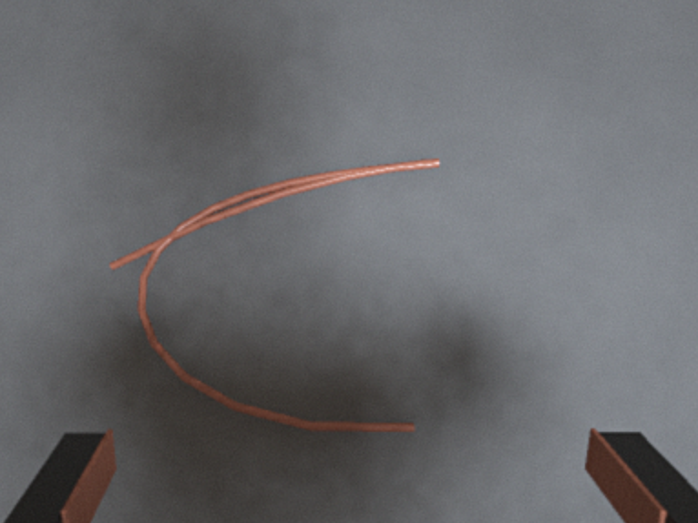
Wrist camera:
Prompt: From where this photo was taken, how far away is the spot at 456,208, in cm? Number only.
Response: 27.1

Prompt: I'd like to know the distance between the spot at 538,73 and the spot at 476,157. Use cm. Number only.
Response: 4.6

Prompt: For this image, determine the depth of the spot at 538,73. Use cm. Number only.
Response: 28.4

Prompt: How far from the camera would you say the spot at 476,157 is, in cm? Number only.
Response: 27.6

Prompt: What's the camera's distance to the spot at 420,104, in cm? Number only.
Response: 28.4

